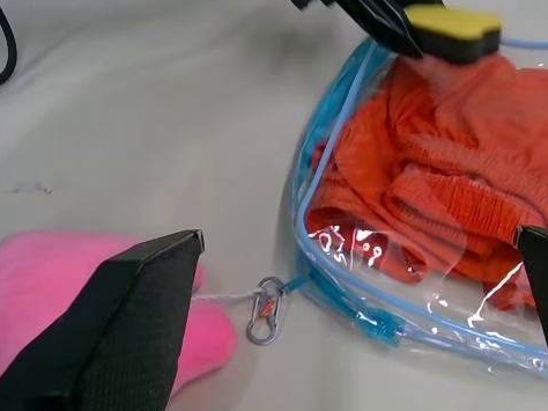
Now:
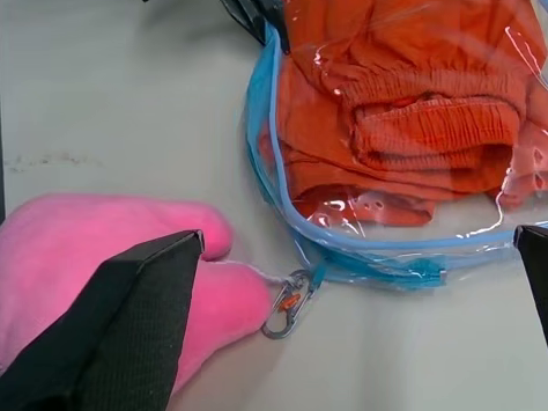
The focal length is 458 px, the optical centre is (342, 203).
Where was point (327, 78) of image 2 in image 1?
moved
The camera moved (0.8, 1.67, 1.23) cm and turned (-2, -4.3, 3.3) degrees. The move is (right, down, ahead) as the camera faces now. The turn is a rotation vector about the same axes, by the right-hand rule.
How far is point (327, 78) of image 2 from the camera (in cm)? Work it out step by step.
Same point in image 1: it moved, so can't triangulate
Estimated depth ≈ 27.0 cm
